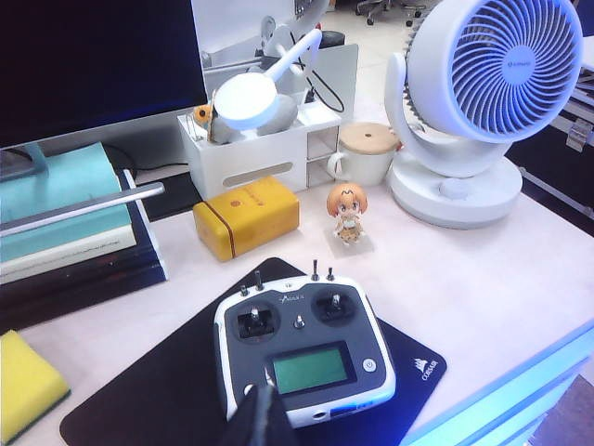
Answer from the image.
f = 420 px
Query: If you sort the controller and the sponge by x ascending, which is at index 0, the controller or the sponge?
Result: the sponge
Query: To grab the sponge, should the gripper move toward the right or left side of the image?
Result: left
